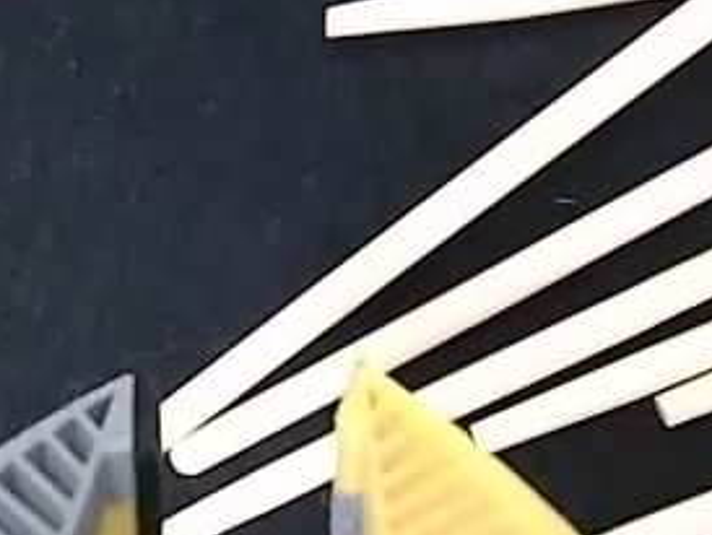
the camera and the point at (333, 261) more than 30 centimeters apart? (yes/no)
No.

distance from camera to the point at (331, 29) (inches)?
Depth: 6.0 inches.

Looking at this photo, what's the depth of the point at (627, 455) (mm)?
Roughly 164 millimeters.

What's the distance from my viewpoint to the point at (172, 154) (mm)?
157 millimeters, roughly.

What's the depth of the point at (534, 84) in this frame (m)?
0.156 meters.

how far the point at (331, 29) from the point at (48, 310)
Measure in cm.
~5.5 centimeters

